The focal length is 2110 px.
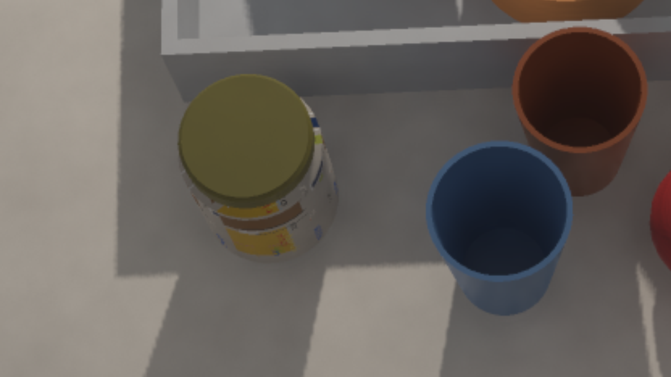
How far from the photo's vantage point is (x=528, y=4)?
117.9 cm

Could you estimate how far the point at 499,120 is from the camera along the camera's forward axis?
3.931 feet

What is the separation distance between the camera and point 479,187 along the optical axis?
111.8 centimetres

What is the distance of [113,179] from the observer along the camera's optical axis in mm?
1211

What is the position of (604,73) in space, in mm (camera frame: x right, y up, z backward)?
(145, 62, -1129)

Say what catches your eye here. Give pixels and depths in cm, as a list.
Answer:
- jar [258, 168]: 108.4 cm
- cup [500, 223]: 116.8 cm

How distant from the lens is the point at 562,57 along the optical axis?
111.9cm

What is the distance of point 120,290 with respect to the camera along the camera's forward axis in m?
1.190

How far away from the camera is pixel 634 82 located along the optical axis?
109.9 centimetres

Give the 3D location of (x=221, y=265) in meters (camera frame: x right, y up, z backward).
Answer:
(-0.064, -0.043, -1.189)

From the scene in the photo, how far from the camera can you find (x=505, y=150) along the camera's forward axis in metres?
1.078
